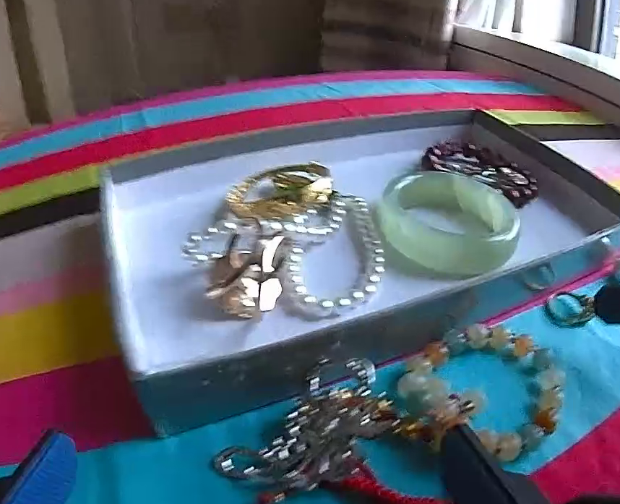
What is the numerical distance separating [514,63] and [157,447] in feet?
2.448

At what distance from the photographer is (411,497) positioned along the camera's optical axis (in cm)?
11.6

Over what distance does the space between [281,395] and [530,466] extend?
0.091 meters

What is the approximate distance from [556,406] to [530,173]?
0.195 m

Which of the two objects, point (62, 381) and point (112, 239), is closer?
point (62, 381)

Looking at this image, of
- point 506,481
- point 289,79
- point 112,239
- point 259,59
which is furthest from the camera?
point 259,59

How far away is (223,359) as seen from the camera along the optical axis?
126 mm

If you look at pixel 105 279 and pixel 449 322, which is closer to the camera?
pixel 449 322

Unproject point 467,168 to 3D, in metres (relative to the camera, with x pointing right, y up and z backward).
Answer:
(0.106, 0.057, -0.283)

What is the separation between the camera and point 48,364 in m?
0.158

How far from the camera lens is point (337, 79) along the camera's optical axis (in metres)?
0.522

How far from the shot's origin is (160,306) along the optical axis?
183 mm

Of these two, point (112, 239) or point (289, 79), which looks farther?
point (289, 79)

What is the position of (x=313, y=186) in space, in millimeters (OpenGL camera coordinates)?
(2, 34, -235)

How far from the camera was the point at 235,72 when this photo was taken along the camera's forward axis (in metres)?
1.091

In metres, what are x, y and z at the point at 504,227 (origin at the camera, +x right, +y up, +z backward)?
(0.100, 0.015, -0.214)

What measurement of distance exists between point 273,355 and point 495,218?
154 mm

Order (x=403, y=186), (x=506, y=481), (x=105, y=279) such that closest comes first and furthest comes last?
(x=506, y=481) < (x=105, y=279) < (x=403, y=186)

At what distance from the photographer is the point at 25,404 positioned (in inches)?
5.52

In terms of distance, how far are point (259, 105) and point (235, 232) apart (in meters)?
0.280

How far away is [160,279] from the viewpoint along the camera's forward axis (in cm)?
19.8

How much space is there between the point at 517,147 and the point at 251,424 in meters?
0.274

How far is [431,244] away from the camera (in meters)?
0.201
